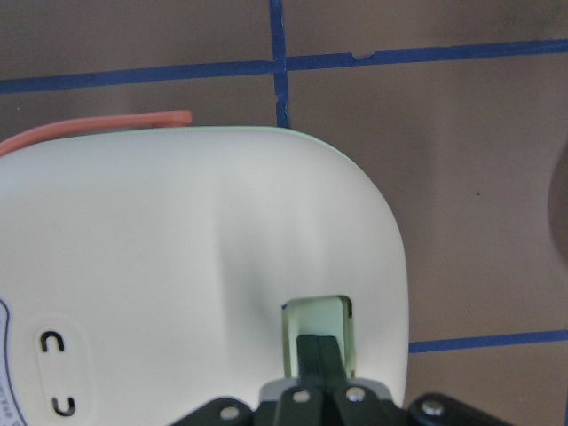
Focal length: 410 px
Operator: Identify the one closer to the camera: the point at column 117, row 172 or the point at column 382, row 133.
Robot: point at column 117, row 172
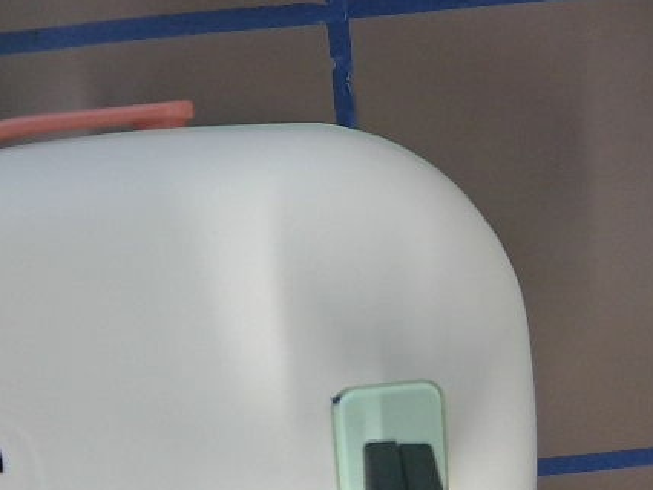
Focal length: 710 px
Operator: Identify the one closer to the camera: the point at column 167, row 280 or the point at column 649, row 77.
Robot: point at column 167, row 280
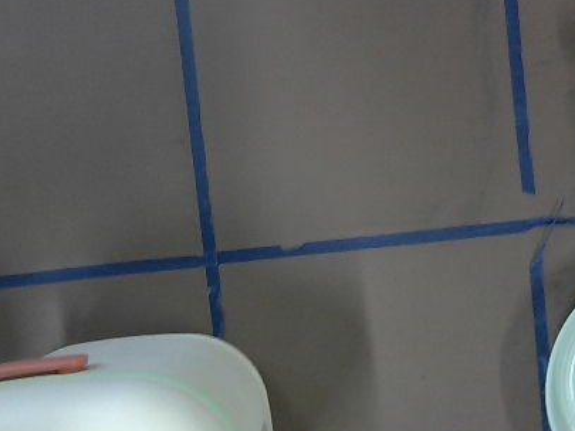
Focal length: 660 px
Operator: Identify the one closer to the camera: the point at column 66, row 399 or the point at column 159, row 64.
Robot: point at column 66, row 399
